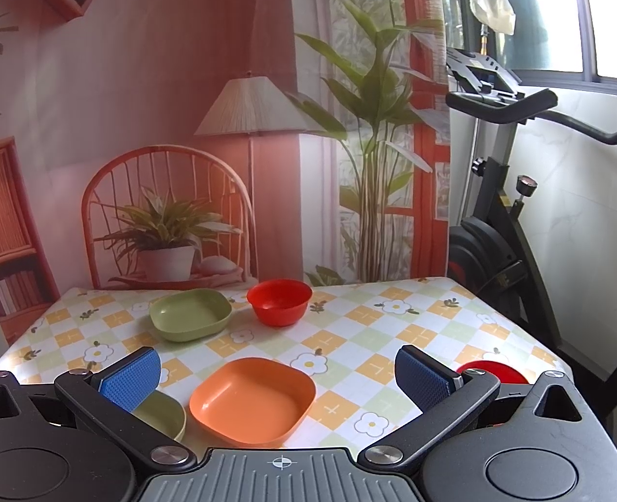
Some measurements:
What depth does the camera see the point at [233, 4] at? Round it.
roughly 0.63 m

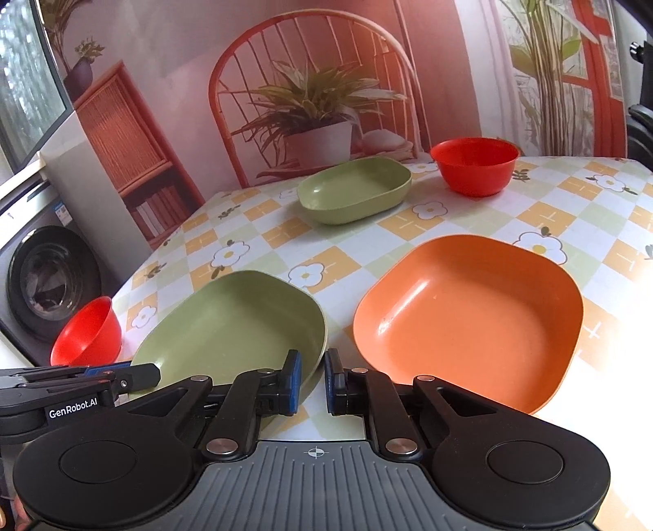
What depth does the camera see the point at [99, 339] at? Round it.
roughly 0.27 m

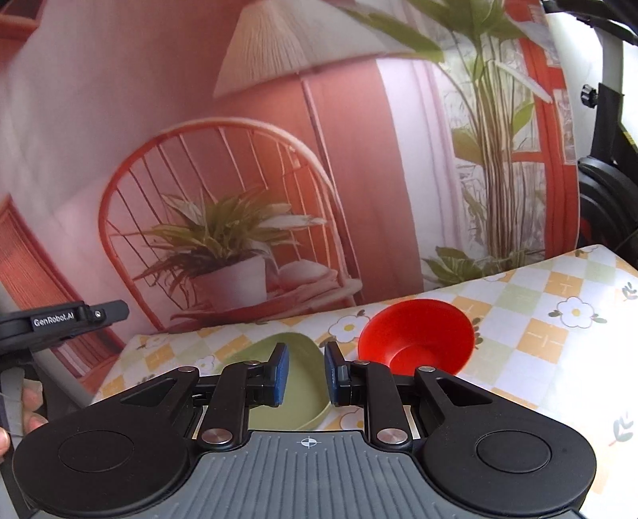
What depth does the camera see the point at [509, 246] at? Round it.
roughly 0.47 m

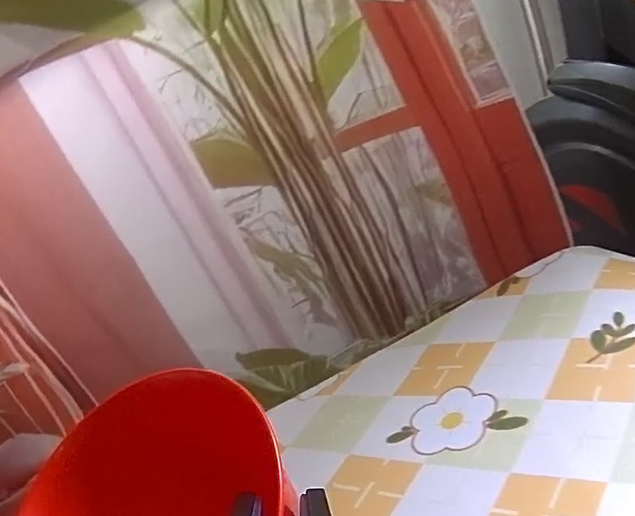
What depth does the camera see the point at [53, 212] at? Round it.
roughly 0.51 m

